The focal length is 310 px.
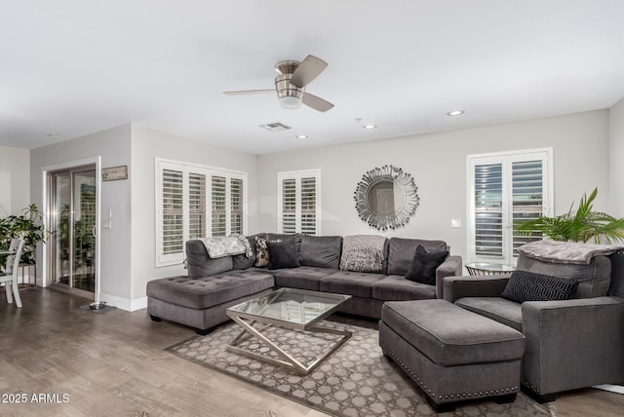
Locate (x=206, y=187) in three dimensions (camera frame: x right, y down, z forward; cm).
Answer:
(-175, -35, 516)

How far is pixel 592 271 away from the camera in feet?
7.98

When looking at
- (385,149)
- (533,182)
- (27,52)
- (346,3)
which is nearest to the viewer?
(346,3)

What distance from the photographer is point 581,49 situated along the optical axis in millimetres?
2326

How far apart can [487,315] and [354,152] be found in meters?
3.36

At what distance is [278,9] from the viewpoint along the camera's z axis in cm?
187

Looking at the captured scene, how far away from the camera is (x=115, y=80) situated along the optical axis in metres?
2.83

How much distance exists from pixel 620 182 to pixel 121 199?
5887 millimetres

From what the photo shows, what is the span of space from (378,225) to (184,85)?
3387 millimetres

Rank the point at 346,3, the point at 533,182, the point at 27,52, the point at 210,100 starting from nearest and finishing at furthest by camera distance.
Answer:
1. the point at 346,3
2. the point at 27,52
3. the point at 210,100
4. the point at 533,182

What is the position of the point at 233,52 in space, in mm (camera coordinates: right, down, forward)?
(-592, -1180, 2350)

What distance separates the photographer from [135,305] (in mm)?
4125

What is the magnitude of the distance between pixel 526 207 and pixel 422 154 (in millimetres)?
1506

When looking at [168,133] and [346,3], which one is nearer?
[346,3]

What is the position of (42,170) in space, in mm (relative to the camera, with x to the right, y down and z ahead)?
(-4649, -664, 5375)

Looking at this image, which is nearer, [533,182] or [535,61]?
[535,61]

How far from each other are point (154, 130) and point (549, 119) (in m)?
5.20

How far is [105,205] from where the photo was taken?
4398mm

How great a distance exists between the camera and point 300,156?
5789mm

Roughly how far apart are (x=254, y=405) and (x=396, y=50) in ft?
8.96

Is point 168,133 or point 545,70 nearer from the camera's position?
point 545,70

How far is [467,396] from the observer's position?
1.99 metres

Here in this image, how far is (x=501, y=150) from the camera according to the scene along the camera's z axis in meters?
4.14
